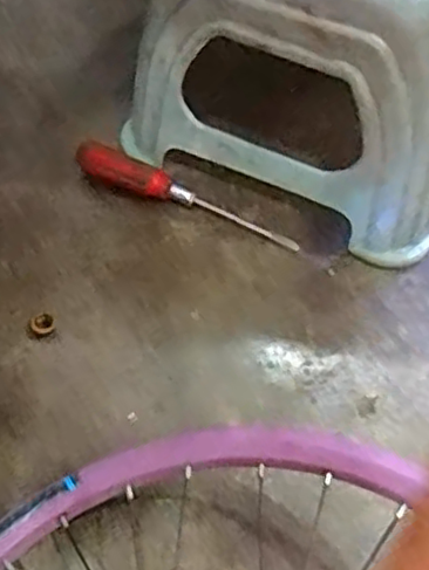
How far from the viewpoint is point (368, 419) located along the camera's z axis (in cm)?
54.6

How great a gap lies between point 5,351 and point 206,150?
0.724 ft

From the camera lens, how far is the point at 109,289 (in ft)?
1.939

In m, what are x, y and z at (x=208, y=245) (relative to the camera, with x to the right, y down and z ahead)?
(-0.005, -0.033, 0.618)

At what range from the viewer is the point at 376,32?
0.478m

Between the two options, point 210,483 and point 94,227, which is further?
point 94,227

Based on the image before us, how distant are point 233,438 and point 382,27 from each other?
0.901ft

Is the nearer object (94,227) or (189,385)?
(189,385)

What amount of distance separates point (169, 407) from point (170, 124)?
0.734ft

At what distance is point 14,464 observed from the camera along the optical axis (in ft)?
1.690

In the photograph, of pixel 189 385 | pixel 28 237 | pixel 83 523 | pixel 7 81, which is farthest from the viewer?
pixel 7 81

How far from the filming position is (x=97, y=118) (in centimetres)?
68.1

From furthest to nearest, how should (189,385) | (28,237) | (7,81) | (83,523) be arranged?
1. (7,81)
2. (28,237)
3. (189,385)
4. (83,523)

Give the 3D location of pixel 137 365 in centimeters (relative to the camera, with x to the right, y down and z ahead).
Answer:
(-5.7, 5.9, 56.0)

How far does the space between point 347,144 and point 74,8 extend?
33.3 centimetres

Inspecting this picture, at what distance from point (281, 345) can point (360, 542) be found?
0.480 ft

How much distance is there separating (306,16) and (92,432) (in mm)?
316

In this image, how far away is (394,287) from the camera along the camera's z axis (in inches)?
23.76

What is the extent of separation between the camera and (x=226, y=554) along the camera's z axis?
19.35 inches

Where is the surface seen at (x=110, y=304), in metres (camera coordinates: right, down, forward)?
(-0.080, 0.015, 0.585)

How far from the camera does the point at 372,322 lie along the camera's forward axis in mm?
589

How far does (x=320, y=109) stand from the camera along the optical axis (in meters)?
0.675

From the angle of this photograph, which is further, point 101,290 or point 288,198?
point 288,198
